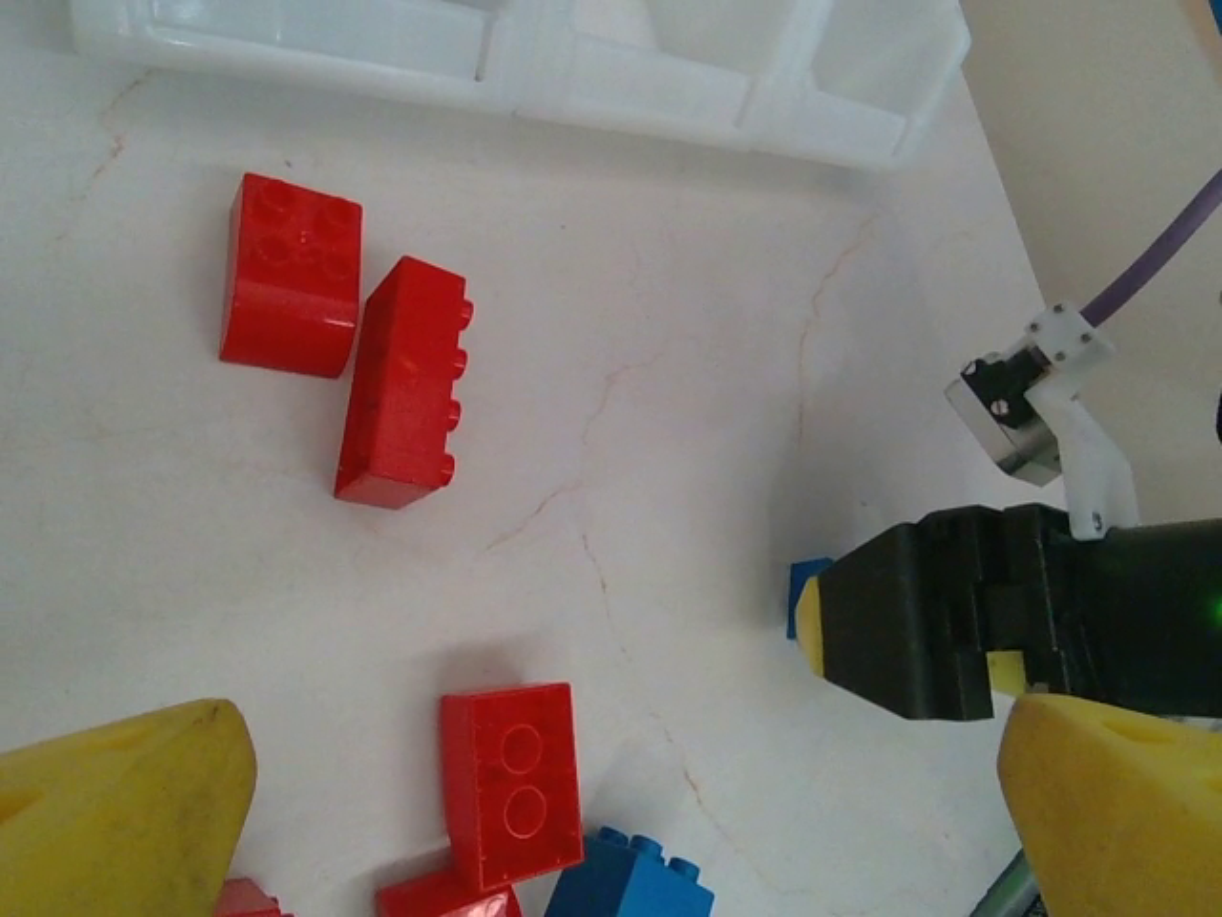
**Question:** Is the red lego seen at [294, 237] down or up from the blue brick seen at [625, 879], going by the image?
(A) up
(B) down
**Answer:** (A)

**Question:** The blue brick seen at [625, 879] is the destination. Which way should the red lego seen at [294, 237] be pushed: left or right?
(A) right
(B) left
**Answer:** (A)

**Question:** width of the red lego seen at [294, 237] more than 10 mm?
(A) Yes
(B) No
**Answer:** (A)

